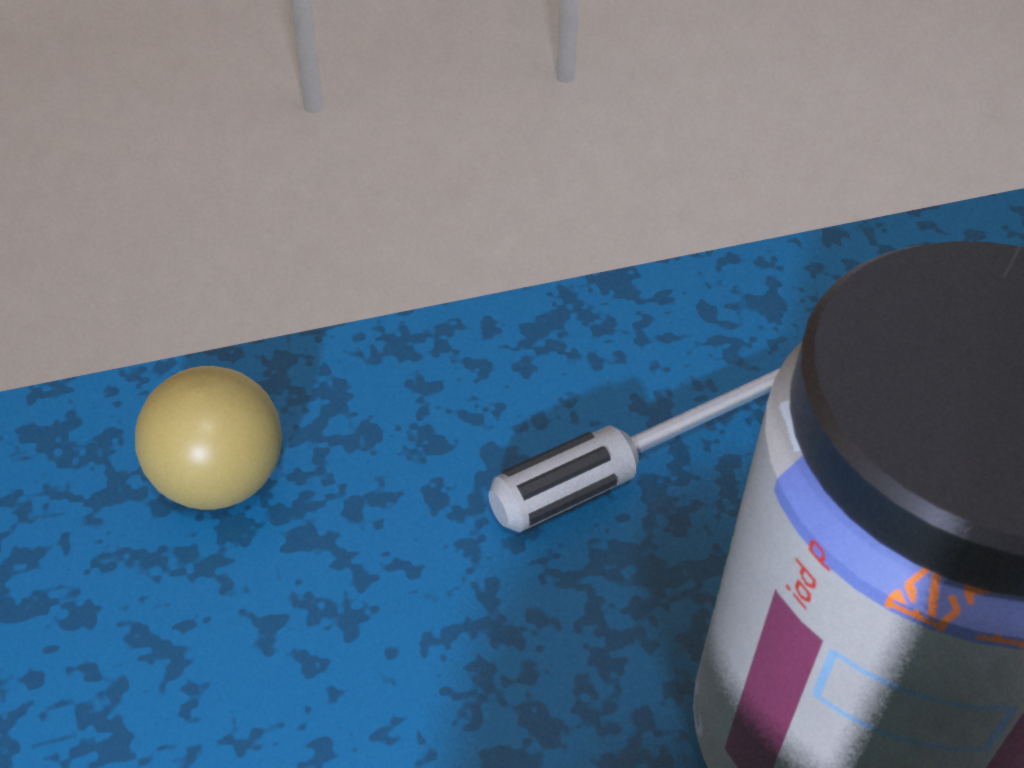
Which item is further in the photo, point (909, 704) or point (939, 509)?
point (909, 704)

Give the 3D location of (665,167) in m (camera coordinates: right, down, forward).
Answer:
(0.215, -0.303, 1.770)

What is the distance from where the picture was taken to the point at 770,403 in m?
0.239

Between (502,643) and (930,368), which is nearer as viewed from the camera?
(930,368)

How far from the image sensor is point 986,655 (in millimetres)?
212

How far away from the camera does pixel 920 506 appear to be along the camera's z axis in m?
0.200

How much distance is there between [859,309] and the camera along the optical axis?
0.228 metres

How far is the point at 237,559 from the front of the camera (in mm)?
349

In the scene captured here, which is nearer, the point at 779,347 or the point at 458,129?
the point at 779,347

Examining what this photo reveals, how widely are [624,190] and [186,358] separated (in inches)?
54.55

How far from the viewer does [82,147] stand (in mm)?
1777

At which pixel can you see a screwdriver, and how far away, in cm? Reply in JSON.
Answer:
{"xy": [595, 463], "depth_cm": 35.2}

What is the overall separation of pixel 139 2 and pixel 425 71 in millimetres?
498

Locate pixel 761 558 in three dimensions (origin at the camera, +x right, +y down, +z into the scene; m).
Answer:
(0.048, 0.033, 0.243)

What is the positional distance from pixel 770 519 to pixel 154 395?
0.595 ft

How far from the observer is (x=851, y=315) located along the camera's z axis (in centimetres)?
22.7

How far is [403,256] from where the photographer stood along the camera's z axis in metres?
1.639

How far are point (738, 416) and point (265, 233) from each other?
1.353 m
